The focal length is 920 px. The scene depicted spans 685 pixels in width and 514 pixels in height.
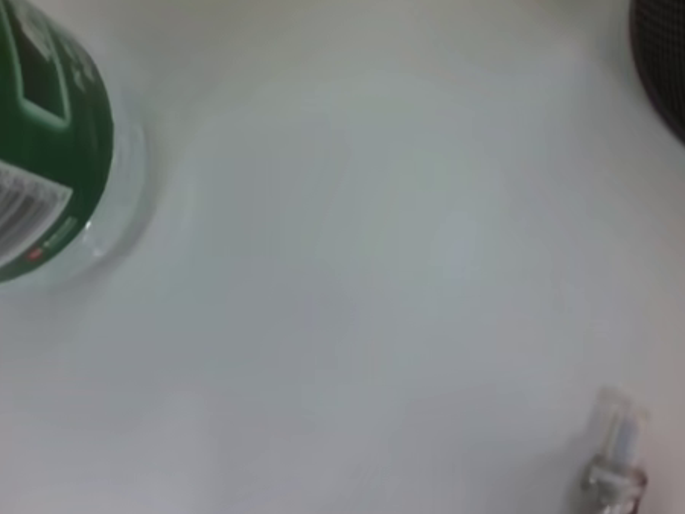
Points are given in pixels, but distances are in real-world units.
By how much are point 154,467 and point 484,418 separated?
7.2 centimetres

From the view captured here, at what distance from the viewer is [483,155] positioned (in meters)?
0.200

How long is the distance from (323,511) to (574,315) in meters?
0.067

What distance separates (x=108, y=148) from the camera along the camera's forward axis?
0.180 meters

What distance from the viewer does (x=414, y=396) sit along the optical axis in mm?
196

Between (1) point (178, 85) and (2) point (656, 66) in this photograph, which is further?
(1) point (178, 85)

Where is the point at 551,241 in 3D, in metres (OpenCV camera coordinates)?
(0.044, -0.003, 0.196)

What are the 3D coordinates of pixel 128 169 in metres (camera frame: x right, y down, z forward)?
(-0.045, -0.018, 0.193)

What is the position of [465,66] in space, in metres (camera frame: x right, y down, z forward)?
(0.027, -0.042, 0.203)

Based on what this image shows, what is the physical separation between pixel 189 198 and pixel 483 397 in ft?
0.257

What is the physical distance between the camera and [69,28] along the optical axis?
21.8 cm

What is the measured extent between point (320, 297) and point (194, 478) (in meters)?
0.048

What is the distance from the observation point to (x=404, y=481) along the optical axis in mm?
194

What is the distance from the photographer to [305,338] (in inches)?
7.91

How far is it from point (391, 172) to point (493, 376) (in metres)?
0.049

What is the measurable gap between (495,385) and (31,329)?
105 millimetres

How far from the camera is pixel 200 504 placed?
7.86 inches

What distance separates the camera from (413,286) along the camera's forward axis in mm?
199

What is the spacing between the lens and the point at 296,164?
206 millimetres

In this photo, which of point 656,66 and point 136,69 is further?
point 136,69
